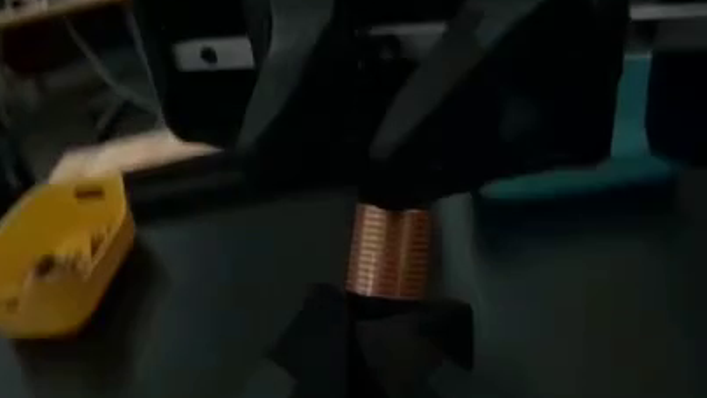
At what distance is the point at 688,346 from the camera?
1.041 feet

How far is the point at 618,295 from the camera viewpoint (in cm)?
35.2

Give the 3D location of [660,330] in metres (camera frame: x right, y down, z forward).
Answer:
(0.164, 0.071, 0.328)

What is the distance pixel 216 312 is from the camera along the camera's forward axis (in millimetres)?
401

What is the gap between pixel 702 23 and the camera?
135 mm

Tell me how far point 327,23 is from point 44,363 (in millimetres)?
377

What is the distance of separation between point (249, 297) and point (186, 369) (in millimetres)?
70

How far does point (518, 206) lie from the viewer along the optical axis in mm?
436

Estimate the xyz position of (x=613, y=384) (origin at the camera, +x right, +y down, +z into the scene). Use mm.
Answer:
(131, 95, 306)

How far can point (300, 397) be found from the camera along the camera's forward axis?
6.3 centimetres

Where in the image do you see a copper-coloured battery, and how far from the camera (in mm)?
(393, 248), 104 mm

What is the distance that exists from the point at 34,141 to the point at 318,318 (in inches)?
131.64

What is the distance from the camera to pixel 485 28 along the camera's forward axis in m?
0.118

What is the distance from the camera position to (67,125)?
2.988 metres

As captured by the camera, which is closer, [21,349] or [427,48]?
[427,48]

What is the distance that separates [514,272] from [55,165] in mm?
2717

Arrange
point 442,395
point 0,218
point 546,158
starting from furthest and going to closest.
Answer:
1. point 0,218
2. point 546,158
3. point 442,395

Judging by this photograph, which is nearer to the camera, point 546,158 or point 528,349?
point 546,158
